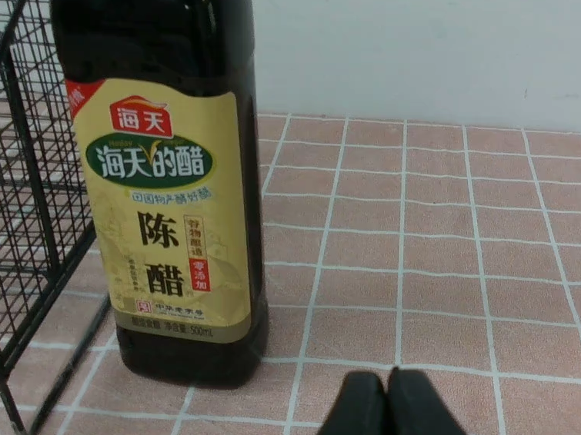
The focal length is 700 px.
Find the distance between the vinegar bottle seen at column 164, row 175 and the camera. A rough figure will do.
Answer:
26 cm
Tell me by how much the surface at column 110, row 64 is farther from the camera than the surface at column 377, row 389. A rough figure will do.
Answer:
13 cm
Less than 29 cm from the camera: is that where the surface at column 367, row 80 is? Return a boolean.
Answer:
false
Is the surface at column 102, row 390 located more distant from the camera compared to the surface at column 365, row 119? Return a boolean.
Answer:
false
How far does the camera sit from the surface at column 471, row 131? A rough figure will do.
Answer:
56 cm
